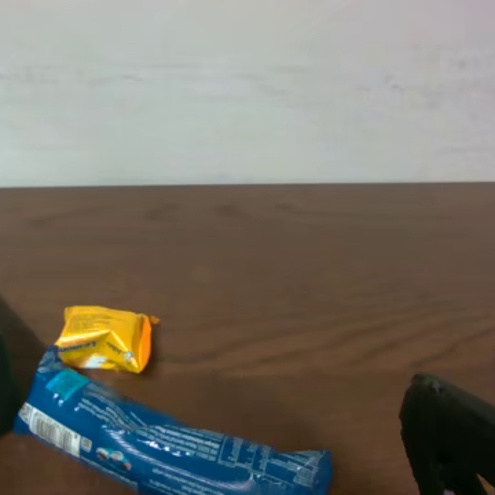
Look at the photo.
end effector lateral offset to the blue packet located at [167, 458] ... Left 0.8 centimetres.
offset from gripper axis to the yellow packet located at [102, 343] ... Left 5.7 centimetres; down 11.8 centimetres.
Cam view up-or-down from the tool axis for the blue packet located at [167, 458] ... Down.
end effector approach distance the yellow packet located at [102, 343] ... 18.0 centimetres.
